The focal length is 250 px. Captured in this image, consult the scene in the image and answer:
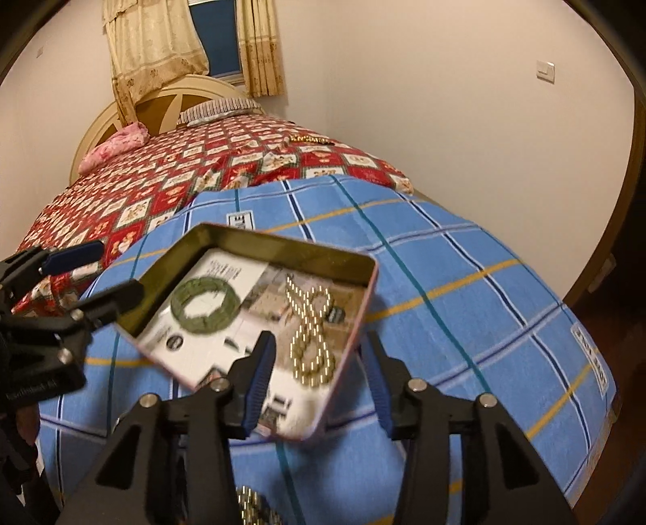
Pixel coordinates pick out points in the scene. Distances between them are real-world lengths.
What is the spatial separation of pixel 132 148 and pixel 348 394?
1.933 meters

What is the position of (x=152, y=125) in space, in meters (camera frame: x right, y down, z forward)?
(-1.375, -1.268, 1.466)

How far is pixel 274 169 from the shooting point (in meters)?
0.449

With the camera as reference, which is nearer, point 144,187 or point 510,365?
point 510,365

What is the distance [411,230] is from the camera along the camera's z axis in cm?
27.3

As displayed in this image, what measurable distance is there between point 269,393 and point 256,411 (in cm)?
9.3

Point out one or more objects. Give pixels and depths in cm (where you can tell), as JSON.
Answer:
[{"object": "green bangle", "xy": [203, 306]}, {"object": "blue plaid cloth", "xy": [464, 258], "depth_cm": 23.4}, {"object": "printed white card", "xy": [210, 355], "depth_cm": 18.6}, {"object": "open metal tin", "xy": [283, 243], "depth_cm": 22.4}, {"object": "red patchwork quilt", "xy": [162, 182], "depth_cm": 49.3}]

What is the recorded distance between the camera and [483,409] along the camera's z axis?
5.8 centimetres

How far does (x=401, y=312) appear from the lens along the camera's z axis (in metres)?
0.205

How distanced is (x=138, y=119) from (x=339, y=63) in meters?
1.749

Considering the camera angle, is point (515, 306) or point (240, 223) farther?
point (240, 223)

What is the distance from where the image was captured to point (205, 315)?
196 mm

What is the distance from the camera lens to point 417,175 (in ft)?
4.427

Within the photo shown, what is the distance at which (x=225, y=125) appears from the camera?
1158mm

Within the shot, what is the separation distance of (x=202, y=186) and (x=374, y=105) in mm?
1547

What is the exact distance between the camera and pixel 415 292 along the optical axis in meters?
0.216

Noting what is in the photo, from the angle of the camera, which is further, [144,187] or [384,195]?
[144,187]

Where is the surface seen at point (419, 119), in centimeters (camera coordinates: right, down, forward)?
(60.1, -89.7, 112.0)
